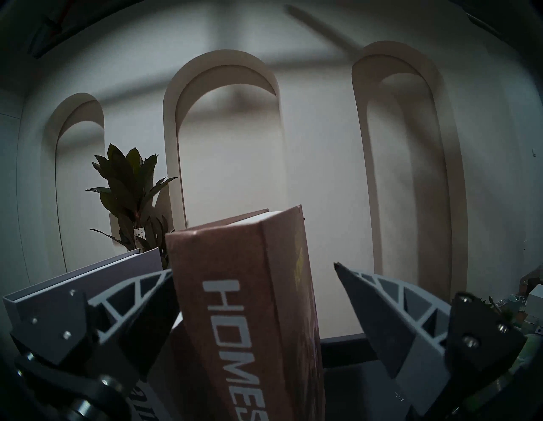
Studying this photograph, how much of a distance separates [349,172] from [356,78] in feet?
2.62

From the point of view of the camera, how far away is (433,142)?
56.86 inches

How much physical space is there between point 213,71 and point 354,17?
1151 millimetres

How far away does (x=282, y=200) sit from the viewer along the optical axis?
1.49m

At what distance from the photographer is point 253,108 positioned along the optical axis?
1.48 metres

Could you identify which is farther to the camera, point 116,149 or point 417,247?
point 417,247

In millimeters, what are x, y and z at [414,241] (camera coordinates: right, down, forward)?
(1123, 242, 1474)

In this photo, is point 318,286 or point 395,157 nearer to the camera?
point 318,286

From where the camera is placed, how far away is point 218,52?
1318 millimetres

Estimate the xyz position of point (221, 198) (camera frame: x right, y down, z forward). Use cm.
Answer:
(-34.8, -8.0, 151.5)

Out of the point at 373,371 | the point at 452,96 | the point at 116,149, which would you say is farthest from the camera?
the point at 452,96

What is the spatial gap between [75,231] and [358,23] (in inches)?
111.96

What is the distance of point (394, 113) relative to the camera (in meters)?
1.45

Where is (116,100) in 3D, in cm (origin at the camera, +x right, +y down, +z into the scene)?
(-111.5, -80.1, 132.1)

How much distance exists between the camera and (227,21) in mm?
1291

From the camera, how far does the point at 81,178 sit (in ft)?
5.01

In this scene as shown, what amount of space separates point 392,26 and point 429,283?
6.708ft

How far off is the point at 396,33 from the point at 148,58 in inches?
73.78

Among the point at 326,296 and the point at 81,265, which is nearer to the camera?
the point at 326,296

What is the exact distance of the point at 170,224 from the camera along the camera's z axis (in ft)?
4.41

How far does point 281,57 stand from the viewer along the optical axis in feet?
4.23

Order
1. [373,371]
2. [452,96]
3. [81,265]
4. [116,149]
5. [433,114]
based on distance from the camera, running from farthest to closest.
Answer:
[81,265], [433,114], [452,96], [116,149], [373,371]

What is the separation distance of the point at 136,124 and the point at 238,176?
0.80 m
